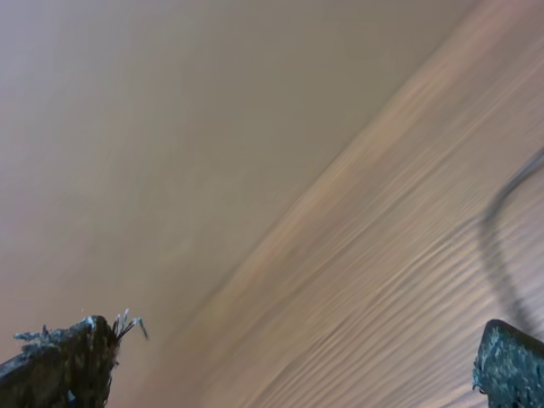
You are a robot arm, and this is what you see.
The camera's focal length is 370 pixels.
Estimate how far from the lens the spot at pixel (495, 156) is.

342 mm

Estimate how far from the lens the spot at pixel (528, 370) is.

71 mm

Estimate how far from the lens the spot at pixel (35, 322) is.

794 mm

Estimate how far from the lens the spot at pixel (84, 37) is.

462 mm

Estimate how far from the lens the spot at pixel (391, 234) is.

415 mm

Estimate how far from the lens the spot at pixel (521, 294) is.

270 mm

